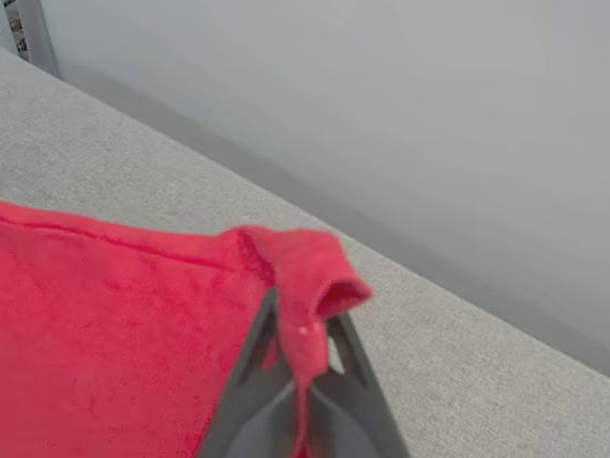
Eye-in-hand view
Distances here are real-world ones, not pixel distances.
Say how far the spot at x=578, y=178 is from the spot at x=468, y=89.
9.6 centimetres

closest to cam between the spot at x=325, y=192 and the spot at x=103, y=133?
The spot at x=103, y=133

I need to know: is the spot at x=158, y=86 nearer the camera than the spot at x=580, y=269 is? Reply YES or NO.
NO

Checking: how far is the spot at x=91, y=11 from my camera right now?
53.5 centimetres

camera to the spot at x=468, y=89 distance pls
38.3 centimetres

